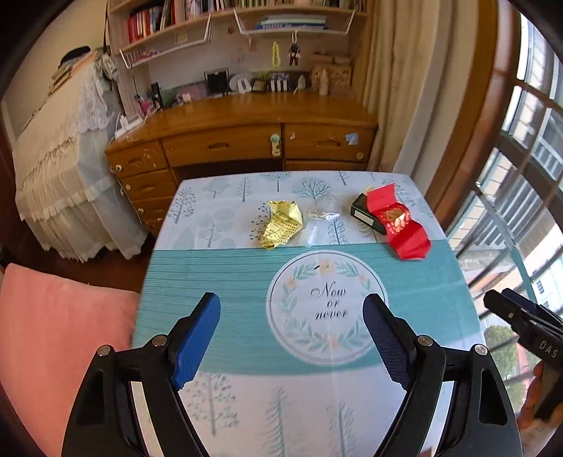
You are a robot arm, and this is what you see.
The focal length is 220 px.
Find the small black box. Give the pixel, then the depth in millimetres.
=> <365, 215>, 431 mm
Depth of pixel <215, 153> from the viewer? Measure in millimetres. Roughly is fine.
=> 770 mm
